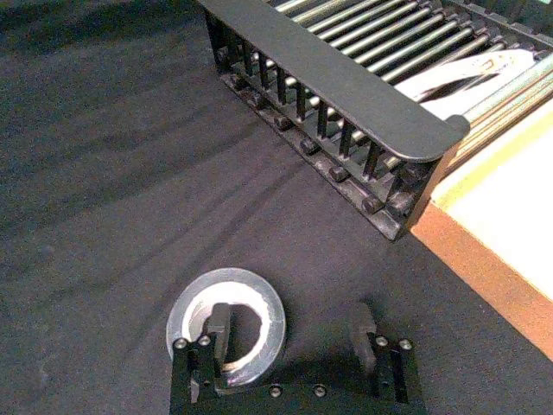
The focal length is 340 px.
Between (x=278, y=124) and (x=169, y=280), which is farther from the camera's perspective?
(x=278, y=124)

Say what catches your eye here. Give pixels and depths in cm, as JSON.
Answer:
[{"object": "silver tape", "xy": [260, 304], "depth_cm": 17.7}]

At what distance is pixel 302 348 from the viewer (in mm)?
184

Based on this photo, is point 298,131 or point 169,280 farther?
point 298,131

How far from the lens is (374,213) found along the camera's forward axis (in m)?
0.22

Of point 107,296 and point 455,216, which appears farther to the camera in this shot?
point 107,296

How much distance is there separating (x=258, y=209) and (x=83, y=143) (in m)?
0.17

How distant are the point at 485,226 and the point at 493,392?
96 mm

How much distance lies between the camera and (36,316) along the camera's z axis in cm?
20.4

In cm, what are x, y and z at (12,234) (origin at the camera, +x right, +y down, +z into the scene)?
(-18.7, 1.6, 23.6)

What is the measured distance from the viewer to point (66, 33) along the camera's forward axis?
1.231 ft

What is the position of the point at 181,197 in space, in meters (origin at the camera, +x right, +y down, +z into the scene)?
(-0.069, -0.011, 0.244)

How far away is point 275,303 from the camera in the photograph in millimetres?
174

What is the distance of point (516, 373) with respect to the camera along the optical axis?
170 millimetres

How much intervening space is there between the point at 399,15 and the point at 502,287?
11.11 inches

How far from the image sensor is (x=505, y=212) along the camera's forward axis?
0.714ft

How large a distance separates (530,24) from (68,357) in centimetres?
42.3

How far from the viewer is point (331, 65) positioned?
0.570 feet
